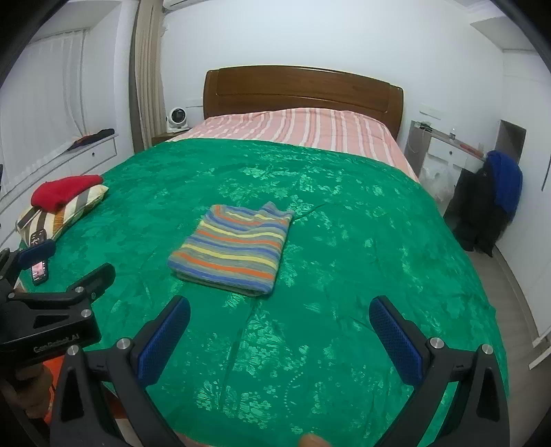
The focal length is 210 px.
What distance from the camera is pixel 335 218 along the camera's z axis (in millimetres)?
555

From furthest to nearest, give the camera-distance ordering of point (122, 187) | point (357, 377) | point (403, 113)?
point (403, 113) → point (122, 187) → point (357, 377)

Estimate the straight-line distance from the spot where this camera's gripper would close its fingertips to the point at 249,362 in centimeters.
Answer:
19.6

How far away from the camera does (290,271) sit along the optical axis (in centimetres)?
40.1

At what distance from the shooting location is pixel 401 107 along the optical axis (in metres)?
1.423

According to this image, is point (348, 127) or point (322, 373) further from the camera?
point (348, 127)

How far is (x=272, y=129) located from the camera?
1.447 m

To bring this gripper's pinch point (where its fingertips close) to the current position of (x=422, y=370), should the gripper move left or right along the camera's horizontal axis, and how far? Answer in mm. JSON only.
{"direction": "right", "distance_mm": 56}

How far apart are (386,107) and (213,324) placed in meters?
2.031

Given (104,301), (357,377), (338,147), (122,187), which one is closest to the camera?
(357,377)

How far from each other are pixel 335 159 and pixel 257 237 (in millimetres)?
746

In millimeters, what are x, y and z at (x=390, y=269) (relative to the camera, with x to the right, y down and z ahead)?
(246, 76, 414)

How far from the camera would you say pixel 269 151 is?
3.283 feet

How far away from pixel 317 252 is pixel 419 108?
206.6 cm

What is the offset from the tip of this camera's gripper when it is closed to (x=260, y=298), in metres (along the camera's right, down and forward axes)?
(-0.030, 0.071, 0.218)

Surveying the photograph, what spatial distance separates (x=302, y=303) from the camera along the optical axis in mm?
344

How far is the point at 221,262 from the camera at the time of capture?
0.376 m

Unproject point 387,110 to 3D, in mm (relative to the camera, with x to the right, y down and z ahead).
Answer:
(988, -1113, 1471)

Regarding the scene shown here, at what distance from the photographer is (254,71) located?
4.995 feet

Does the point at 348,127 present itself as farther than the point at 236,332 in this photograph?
Yes

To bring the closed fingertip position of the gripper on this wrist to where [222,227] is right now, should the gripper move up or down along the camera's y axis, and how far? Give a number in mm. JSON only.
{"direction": "up", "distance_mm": 54}

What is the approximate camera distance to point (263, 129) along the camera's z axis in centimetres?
144.6

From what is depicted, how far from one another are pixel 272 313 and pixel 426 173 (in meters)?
1.720

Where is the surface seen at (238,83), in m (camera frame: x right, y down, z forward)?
(-0.365, -1.424, 1.599)

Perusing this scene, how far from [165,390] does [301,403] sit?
7.38 inches

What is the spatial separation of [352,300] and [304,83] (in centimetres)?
185.6

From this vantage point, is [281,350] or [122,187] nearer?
[281,350]
